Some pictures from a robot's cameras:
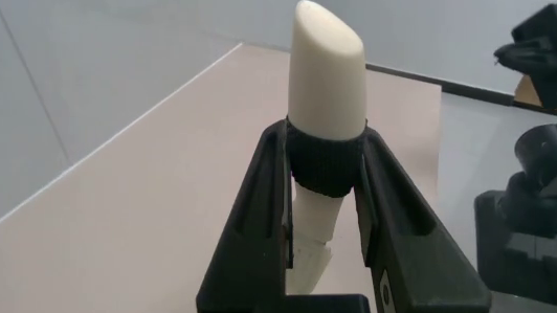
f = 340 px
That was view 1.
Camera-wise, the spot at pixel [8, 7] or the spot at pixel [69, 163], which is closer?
The spot at pixel [8, 7]
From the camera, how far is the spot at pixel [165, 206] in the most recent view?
22.5 inches
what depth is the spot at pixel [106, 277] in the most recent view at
18.4 inches
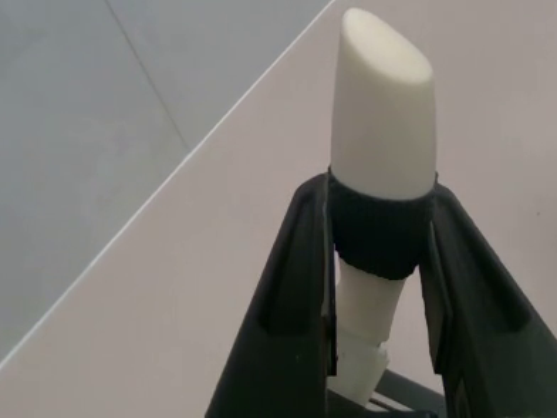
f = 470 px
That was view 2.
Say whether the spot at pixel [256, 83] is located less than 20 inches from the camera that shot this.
No
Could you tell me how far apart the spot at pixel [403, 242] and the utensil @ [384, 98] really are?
1.3 inches
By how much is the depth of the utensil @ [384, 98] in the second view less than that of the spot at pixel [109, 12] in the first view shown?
20.4 inches
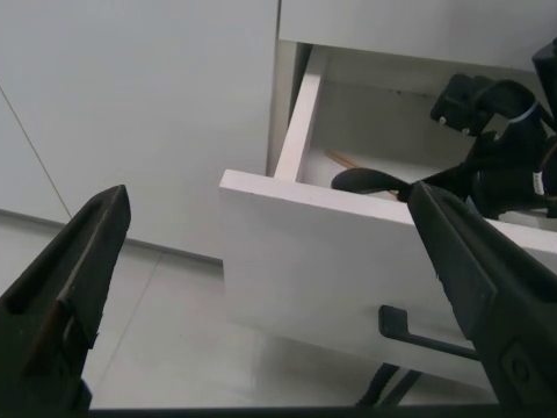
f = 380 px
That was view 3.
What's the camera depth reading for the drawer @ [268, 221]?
10.5 inches
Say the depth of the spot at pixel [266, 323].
16.1 inches
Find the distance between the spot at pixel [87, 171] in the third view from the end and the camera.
25.1 inches
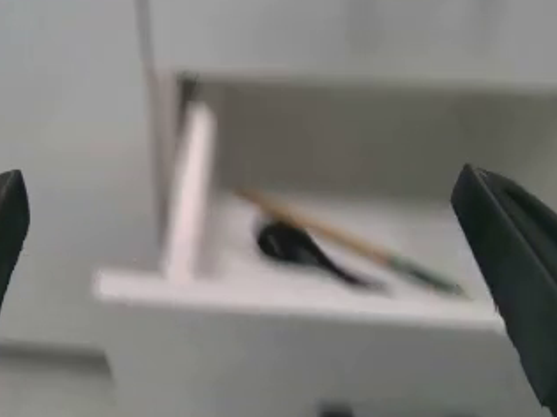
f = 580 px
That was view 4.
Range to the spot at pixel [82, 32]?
17.4 inches
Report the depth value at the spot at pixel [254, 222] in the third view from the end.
23.1 inches
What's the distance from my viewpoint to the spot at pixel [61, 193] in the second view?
21.9 inches
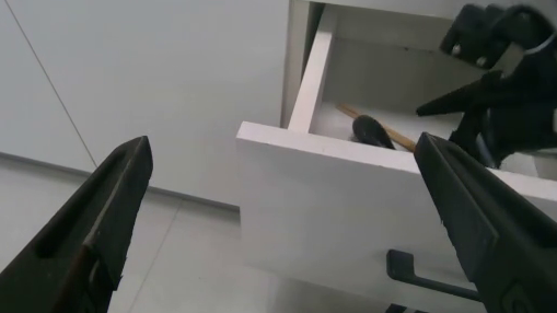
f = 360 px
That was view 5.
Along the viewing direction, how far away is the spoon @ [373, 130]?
19.0 inches
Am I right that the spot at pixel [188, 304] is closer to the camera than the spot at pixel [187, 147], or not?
No
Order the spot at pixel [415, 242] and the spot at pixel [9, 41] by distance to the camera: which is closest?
The spot at pixel [415, 242]
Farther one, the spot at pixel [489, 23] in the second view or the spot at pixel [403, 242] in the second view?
The spot at pixel [489, 23] in the second view
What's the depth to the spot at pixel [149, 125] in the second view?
25.1 inches
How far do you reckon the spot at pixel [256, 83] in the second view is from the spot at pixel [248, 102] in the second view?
2.2 inches
